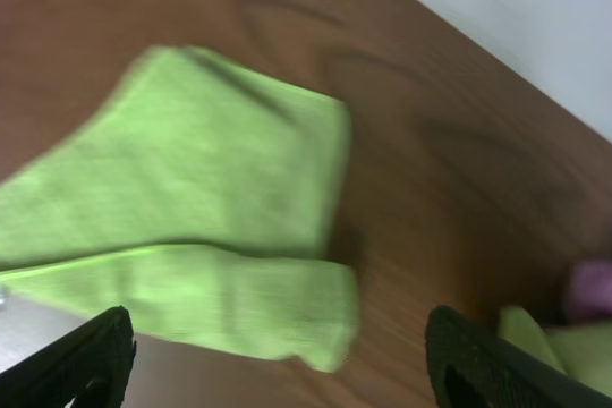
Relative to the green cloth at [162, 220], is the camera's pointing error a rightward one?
yes
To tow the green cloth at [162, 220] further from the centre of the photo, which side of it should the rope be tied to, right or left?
left
